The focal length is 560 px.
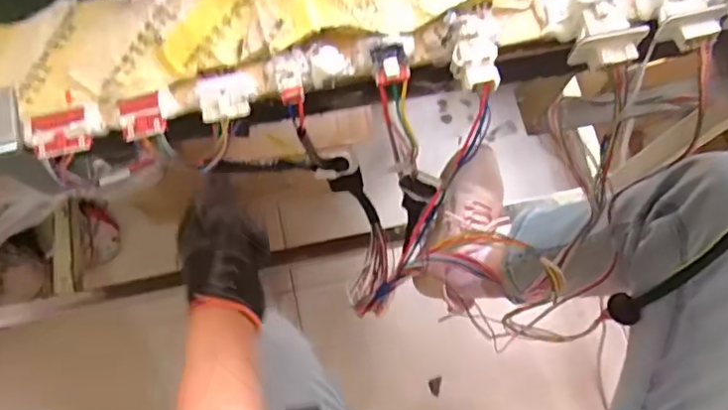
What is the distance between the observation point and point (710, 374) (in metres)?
0.452

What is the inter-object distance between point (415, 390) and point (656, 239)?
26.39 inches

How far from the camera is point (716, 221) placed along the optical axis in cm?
47.9

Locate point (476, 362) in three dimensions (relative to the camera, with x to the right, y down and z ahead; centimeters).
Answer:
(21.1, 29.5, 104.9)

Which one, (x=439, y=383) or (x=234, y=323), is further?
(x=439, y=383)

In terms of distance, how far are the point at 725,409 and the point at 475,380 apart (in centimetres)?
62.5

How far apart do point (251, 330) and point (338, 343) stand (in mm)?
727

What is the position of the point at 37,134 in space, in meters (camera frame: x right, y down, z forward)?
(-0.190, -0.041, 0.327)

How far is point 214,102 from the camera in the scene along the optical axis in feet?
1.085

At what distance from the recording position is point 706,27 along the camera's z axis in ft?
1.108

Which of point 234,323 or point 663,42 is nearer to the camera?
point 663,42

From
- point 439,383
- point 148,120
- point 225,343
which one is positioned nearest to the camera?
point 148,120

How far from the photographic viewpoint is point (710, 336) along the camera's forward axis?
17.94 inches

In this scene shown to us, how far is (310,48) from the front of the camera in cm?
34.3

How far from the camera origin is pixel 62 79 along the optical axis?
1.113 feet

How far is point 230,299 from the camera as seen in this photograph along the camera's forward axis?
40.7 cm

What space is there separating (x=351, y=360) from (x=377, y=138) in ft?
1.456

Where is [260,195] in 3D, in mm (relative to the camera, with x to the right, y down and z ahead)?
(-202, -19, 1096)

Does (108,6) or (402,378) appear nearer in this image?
(108,6)

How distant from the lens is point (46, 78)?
33.9 centimetres

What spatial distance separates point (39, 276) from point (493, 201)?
888 mm

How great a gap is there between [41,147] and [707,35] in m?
0.402

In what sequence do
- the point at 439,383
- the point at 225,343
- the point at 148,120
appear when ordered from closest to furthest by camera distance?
the point at 148,120
the point at 225,343
the point at 439,383
